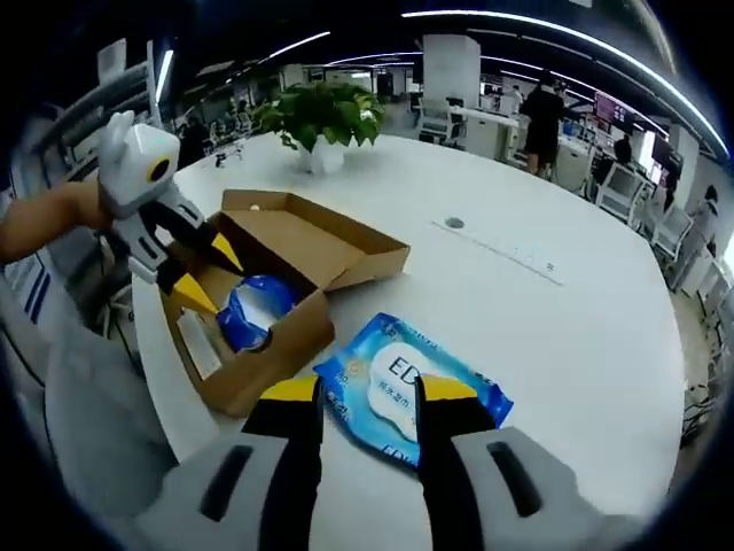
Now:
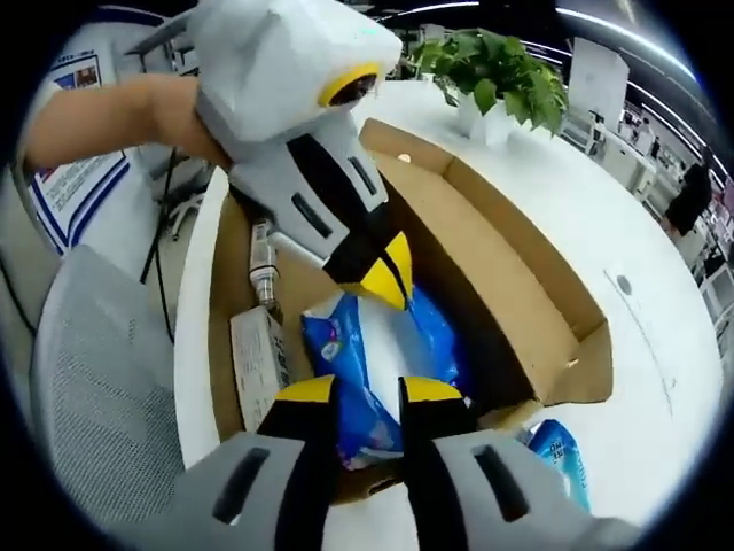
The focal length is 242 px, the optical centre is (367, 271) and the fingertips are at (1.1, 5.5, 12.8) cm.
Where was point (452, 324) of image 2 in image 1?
[286, 283]
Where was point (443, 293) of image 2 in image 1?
[279, 271]
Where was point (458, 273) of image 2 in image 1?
[276, 257]
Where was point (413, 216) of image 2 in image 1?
[253, 238]
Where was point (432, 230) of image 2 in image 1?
[261, 241]
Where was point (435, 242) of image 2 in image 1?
[264, 246]
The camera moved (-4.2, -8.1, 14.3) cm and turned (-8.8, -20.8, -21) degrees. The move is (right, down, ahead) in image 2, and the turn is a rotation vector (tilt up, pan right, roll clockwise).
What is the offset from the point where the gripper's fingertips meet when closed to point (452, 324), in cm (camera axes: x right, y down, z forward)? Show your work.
Match in image 1: (286, 283)
Lens distortion: small
Corrected for the turn = (286, 283) rotated by (8.8, 20.8, 21) degrees = (382, 233)
Parallax in y = 233 - 324 = -91 px
Pixels from centre = 233 - 271 = -38 px
Depth = (focal length · move down - pixels from centre · move ahead) / parallax = (242 · (-8.1) - (-38) · 14.3) / (-91) = (-1960.2 - (-543.4)) / (-91) = -1416.8 / (-91) = 15.6 cm
Right of the camera ≈ 5.8 cm
Down from the camera ≈ 3.6 cm
Offset = (right, down, depth) - fingertips = (5.8, 3.6, 15.6) - (1.1, 5.5, 12.8) = (4.7, -1.9, 2.8) cm
Is that point where the fingertips would close? no
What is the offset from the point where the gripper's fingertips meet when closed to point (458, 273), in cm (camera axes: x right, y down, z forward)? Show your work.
Match in image 1: (276, 257)
Lens distortion: too large to triangulate
Depth ≈ 13.9 cm
Right of the camera ≈ 5.5 cm
Down from the camera ≈ 0.2 cm
Offset = (right, down, depth) - fingertips = (5.5, 0.2, 13.9) - (1.1, 5.5, 12.8) = (4.4, -5.3, 1.1) cm
Is that point where the fingertips would close? no
